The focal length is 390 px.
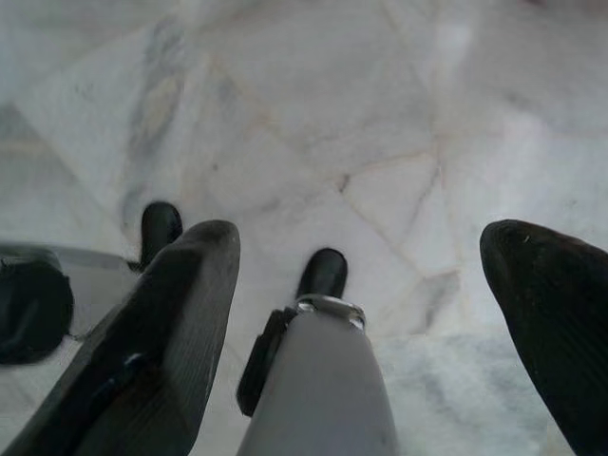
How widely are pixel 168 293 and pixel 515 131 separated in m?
0.68

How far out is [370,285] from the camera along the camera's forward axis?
63.3cm

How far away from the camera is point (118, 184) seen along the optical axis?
0.67 metres

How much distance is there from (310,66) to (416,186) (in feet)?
0.88

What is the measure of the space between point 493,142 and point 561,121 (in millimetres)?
113

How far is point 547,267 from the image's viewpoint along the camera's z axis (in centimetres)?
7.4

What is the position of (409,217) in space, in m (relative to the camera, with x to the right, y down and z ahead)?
(0.174, -0.014, 0.629)

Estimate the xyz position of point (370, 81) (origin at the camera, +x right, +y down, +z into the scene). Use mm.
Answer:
(110, -239, 635)

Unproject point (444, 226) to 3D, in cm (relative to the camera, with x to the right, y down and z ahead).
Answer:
(22.9, 0.1, 62.6)

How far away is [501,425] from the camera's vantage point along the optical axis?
2.072 ft

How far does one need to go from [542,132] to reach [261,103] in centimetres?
46.1

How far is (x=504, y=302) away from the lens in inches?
3.53

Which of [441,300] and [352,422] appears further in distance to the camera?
[441,300]

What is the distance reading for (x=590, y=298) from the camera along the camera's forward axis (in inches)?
2.58

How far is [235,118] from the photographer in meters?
0.65

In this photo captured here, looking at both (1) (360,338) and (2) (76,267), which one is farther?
(2) (76,267)

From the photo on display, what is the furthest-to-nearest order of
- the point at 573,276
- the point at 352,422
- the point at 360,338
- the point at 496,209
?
the point at 496,209, the point at 360,338, the point at 352,422, the point at 573,276

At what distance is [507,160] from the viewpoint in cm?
61.9

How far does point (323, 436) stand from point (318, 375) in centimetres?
4.8

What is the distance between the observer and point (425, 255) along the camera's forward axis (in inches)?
24.75

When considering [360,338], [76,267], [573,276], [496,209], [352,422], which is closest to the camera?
[573,276]

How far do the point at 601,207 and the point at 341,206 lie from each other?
1.351 feet

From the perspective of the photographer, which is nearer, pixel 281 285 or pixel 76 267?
pixel 76 267
